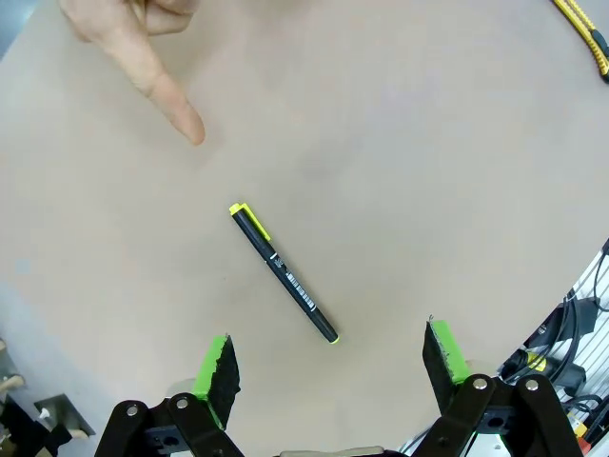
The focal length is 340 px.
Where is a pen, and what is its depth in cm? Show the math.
Pixel: (242, 213)
Edge pixels: (234, 203), (334, 343)
Size in pixels = √((334 - 234)² + (343 - 203)²) = 172 px
True size ≈ 13.4 cm
Depth = focal length · true size / size in pixels = 340 · 13.4 / 172 = 26.5 cm
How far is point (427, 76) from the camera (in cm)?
23.3
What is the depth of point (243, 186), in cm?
25.3
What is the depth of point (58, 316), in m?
0.28
